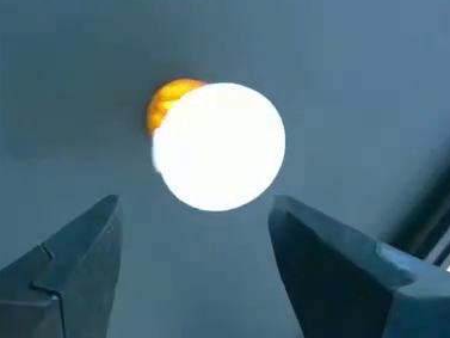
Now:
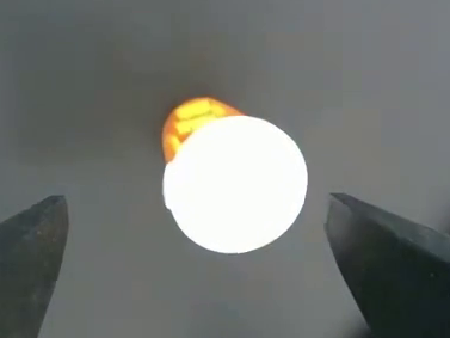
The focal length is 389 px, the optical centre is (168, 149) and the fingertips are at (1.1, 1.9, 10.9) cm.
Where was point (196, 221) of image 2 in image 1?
[186, 182]
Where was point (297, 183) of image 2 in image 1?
[274, 145]
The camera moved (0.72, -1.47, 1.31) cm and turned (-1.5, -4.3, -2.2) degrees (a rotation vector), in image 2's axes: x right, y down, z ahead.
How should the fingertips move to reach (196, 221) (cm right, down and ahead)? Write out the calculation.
In image 1: (186, 182)
Lens distortion: small
With the camera's turn undone = (186, 182) rotated by (1.5, 4.3, 2.2) degrees = (214, 173)
Disparity in y = 173 − 221 = -48 px
Pixels from centre = 173 − 149 = 24 px
Depth = (focal length × move down − pixels from centre × move ahead) ÷ disparity = (389 × (-1.47) − 24 × 1.31) ÷ (-48) = (-571.83 − 31.44) ÷ (-48) = -603.27 ÷ (-48) = 12.6 cm
Right of the camera = (x − centre x) × depth ÷ focal length = (196 − 168) × 12.6 ÷ 389 = 0.9 cm
Down from the camera = (y − centre y) × depth ÷ focal length = (221 − 149) × 12.6 ÷ 389 = 2.3 cm
Offset = (right, down, depth) − fingertips = (0.9, 2.3, 12.6) − (1.1, 1.9, 10.9) = (-0.2, 0.4, 1.7) cm
Between the fingers? maybe
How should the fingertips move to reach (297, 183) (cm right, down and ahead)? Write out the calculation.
In image 1: (274, 145)
Lens distortion: small
With the camera's turn undone = (274, 145) rotated by (1.5, 4.3, 2.2) degrees = (306, 139)
Disparity in y = 139 − 183 = -44 px
Pixels from centre = 139 − 149 = -10 px
Depth = (focal length × move down − pixels from centre × move ahead) ÷ disparity = (389 × (-1.47) − (-10) × 1.31) ÷ (-44) = (-571.83 − (-13.1)) ÷ (-44) = -558.73 ÷ (-44) = 12.7 cm
Right of the camera = (x − centre x) × depth ÷ focal length = (297 − 168) × 12.7 ÷ 389 = 4.2 cm
Down from the camera = (y − centre y) × depth ÷ focal length = (183 − 149) × 12.7 ÷ 389 = 1.1 cm
Offset = (right, down, depth) − fingertips = (4.2, 1.1, 12.7) − (1.1, 1.9, 10.9) = (3.1, -0.8, 1.8) cm
Between the fingers? no
